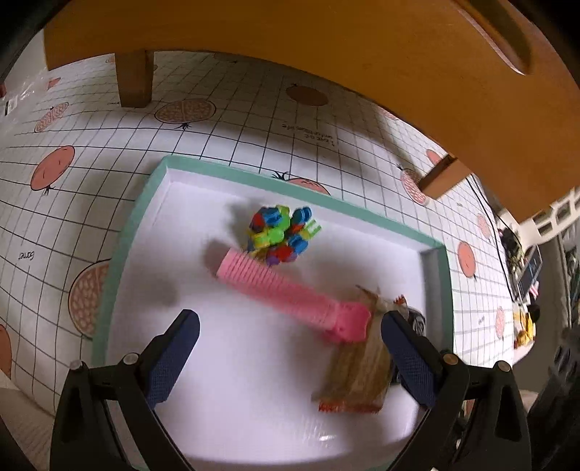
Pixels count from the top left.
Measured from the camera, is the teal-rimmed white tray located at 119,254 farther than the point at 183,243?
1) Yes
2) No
2)
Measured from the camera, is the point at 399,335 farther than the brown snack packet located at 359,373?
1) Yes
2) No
2)
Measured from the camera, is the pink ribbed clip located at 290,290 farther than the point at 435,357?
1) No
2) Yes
2)
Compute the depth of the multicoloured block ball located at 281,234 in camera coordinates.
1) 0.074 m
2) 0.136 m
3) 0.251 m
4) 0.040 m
2)
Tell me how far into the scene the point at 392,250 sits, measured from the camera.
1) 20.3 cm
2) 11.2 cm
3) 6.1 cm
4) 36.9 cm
1)
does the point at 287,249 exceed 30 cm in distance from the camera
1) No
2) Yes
1)
